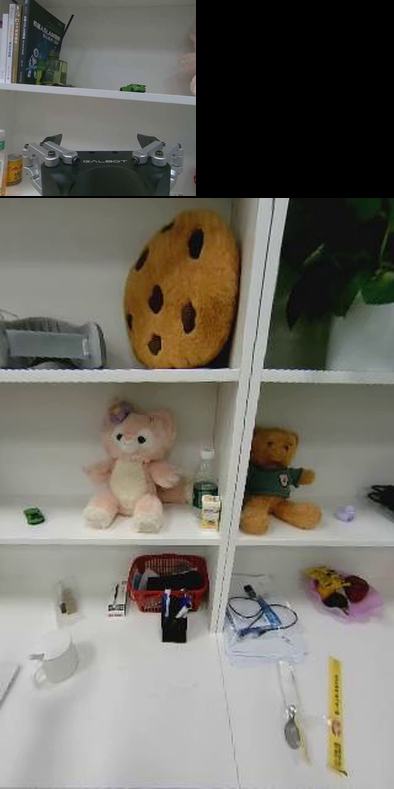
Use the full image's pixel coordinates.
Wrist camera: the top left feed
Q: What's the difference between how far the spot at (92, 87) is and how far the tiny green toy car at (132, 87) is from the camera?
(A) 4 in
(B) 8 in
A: (B) 8 in
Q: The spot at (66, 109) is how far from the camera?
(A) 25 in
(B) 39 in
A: (A) 25 in
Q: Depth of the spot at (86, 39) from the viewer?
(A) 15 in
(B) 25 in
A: (B) 25 in
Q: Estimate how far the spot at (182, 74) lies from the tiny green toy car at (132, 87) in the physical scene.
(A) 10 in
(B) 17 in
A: (A) 10 in
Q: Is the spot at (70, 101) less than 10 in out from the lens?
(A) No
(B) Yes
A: (A) No
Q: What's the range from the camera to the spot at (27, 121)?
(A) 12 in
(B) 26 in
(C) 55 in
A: (B) 26 in
